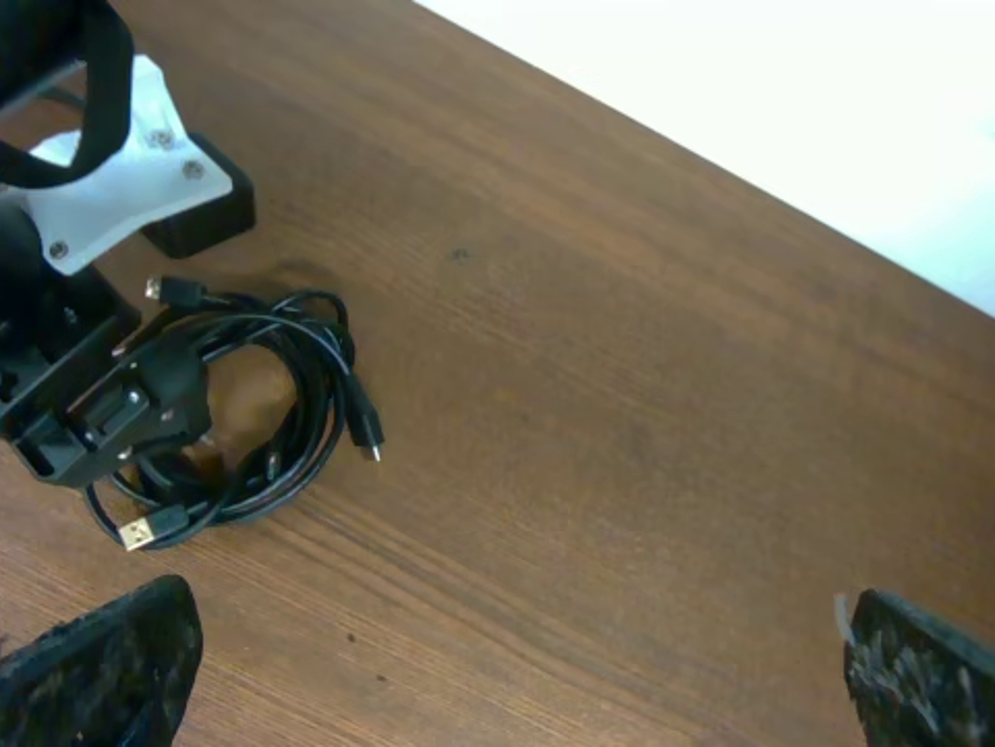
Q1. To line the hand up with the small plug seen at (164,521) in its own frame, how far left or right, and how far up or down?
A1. 181 mm left, then 133 mm down

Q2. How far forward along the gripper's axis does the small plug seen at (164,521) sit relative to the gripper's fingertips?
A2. about 197 mm

